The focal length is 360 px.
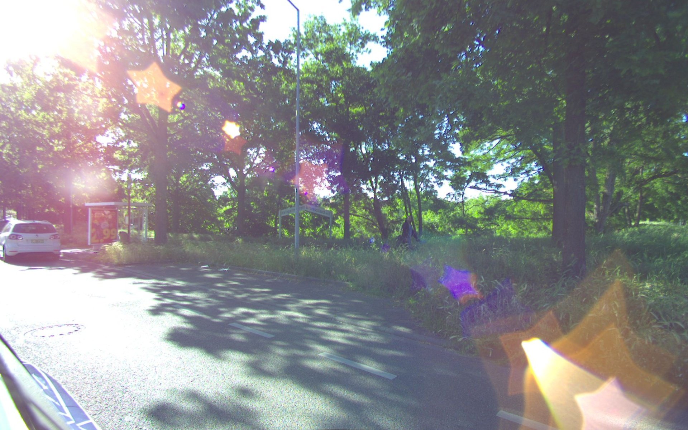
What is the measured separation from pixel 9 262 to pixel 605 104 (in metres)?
17.5

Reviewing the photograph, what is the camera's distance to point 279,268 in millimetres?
9995

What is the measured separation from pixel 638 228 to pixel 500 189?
8484mm

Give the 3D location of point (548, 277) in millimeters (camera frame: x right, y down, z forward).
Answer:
(3380, 996, 5758)

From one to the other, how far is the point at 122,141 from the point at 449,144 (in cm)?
2315

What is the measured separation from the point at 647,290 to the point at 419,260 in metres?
3.48

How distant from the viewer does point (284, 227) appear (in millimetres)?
27236

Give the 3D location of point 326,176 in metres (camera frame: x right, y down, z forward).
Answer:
(-0.65, -1.88, 18.74)

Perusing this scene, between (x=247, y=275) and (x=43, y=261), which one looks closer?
(x=247, y=275)

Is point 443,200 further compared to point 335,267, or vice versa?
point 443,200

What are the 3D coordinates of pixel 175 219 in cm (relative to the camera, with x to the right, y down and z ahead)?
(-1471, 45, 3211)

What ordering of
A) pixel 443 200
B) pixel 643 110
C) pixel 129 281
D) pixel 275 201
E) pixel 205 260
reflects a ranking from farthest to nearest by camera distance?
pixel 275 201, pixel 443 200, pixel 205 260, pixel 129 281, pixel 643 110

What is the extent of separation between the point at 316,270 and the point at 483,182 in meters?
15.9

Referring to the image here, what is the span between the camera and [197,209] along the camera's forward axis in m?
34.3

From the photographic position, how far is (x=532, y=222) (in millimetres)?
25442

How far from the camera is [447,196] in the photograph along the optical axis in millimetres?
23982

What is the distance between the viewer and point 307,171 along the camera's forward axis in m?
17.2

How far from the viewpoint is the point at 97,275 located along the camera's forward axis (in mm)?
10426

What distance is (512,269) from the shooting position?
18.1 ft

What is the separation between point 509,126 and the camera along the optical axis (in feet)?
28.9

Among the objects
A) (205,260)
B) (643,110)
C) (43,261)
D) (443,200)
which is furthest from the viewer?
(443,200)

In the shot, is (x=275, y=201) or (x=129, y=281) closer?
(x=129, y=281)

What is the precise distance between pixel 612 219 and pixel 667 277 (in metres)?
24.8
